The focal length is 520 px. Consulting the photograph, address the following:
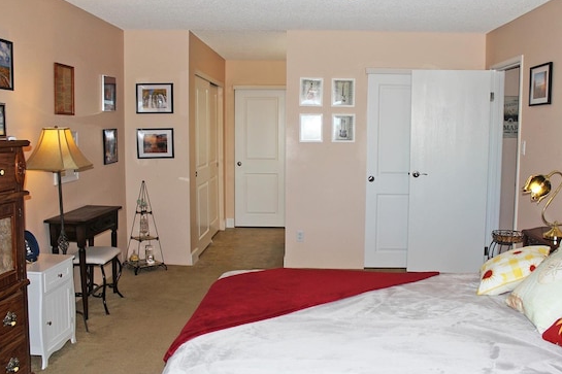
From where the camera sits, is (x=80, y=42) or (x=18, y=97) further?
(x=80, y=42)

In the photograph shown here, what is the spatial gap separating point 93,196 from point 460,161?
346 centimetres

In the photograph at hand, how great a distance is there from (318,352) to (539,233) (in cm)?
221

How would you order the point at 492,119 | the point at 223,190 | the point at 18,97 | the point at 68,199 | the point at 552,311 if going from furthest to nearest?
the point at 223,190 → the point at 492,119 → the point at 68,199 → the point at 18,97 → the point at 552,311

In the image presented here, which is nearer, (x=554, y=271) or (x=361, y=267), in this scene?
(x=554, y=271)

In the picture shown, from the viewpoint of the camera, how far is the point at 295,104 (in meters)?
5.24

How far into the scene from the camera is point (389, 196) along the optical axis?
5.35 meters

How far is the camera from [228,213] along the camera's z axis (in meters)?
7.80

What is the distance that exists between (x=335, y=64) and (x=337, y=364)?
3.81 metres

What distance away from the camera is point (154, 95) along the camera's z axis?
5.32 m

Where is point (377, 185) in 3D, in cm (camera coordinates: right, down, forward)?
(101, -1, 535)

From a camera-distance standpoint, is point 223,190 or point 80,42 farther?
point 223,190

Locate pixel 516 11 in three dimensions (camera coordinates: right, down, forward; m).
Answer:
(1.93, -1.44, 4.19)

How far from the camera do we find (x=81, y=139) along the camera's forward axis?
173 inches

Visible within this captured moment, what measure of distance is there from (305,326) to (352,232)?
10.5ft

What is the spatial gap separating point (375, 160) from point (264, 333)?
3.43m

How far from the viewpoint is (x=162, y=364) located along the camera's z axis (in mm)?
3234

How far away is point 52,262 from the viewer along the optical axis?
3.31m

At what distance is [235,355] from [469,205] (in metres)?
3.72

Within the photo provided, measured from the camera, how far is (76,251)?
4169mm

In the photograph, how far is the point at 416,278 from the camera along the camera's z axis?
9.63ft

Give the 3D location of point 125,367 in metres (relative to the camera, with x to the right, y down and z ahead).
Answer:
(-0.94, 1.09, 3.20)

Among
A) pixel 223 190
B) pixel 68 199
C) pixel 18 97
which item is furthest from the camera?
pixel 223 190
